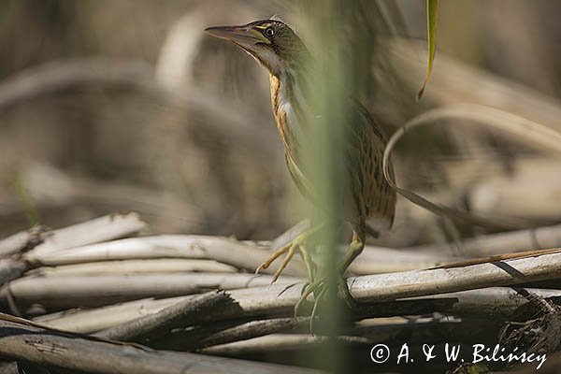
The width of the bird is nine centimetres.
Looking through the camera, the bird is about one hundred twenty centimetres away.
